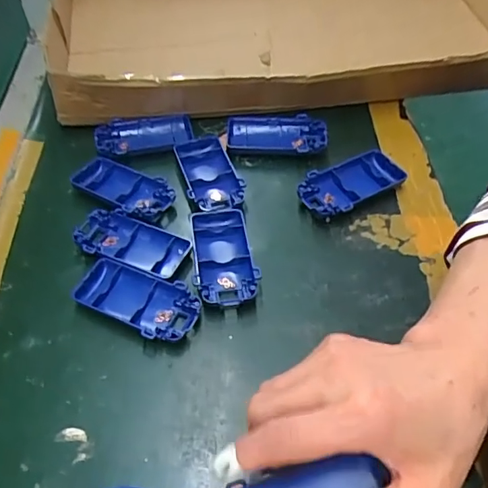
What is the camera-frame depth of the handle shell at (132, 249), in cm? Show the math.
Edge pixels: (76, 228), (182, 262)
Real size parallel to the image plane ~ 9.2 cm
Size in pixels = sqrt((182 - 76)**2 + (262 - 228)**2) = 111 px
Focal length ~ 480 px
Depth = focal length * real size / size in pixels = 480 * 9.2 / 111 = 39.8 cm
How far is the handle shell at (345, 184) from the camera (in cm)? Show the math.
Edge pixels: (301, 203), (397, 165)
Real size parallel to the image plane ~ 9.2 cm
Size in pixels = sqrt((397 - 301)**2 + (203 - 165)**2) = 103 px
Depth = focal length * real size / size in pixels = 480 * 9.2 / 103 = 42.9 cm
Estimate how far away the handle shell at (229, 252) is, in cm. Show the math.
Edge pixels: (225, 209), (225, 308)
Real size parallel to the image plane ~ 8.0 cm
Size in pixels = 308 - 209 = 99 px
Depth = focal length * real size / size in pixels = 480 * 8.0 / 99 = 38.8 cm
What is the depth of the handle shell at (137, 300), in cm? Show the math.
Edge pixels: (87, 273), (194, 326)
Real size parallel to the image plane ~ 9.1 cm
Size in pixels = sqrt((194 - 87)**2 + (326 - 273)**2) = 119 px
Depth = focal length * real size / size in pixels = 480 * 9.1 / 119 = 36.7 cm
